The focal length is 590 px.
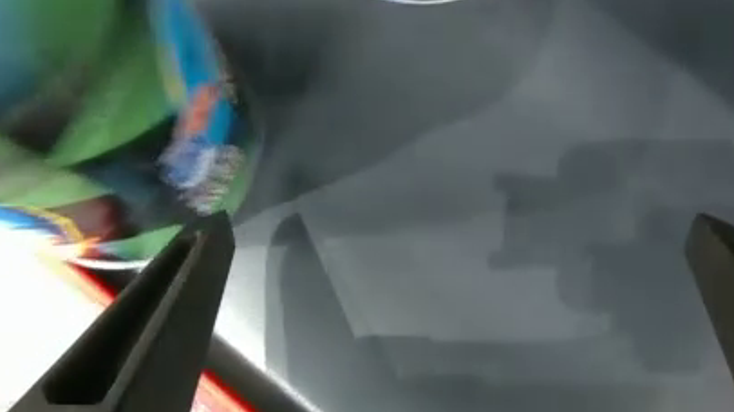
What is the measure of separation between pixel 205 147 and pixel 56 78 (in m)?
0.047

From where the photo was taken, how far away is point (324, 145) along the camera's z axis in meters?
0.156

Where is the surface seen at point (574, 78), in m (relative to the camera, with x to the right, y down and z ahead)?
(0.056, -0.034, 0.159)

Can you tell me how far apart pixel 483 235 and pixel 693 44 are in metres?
0.081

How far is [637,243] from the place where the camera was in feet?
0.489

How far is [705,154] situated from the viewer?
0.154m

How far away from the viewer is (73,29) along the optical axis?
0.248 ft

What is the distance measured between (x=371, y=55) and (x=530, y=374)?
0.304ft

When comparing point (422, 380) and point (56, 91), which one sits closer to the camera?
point (56, 91)

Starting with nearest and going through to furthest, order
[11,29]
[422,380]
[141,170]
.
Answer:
[11,29]
[141,170]
[422,380]

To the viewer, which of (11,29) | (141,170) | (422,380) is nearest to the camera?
(11,29)

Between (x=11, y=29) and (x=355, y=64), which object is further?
(x=355, y=64)

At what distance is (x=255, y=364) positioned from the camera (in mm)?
145

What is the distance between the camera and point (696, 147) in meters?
0.155

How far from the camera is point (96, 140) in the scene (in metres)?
0.092

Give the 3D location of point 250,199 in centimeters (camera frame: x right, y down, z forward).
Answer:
(-2.9, -0.1, 15.3)

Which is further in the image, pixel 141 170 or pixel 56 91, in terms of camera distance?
pixel 141 170

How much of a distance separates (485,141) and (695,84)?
61 mm

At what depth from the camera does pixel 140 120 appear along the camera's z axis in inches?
3.88

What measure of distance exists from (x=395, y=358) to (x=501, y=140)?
0.063 m

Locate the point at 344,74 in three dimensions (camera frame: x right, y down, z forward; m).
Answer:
(-0.006, -0.034, 0.161)

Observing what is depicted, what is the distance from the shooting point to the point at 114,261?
0.457 feet

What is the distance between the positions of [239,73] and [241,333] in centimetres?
6.7
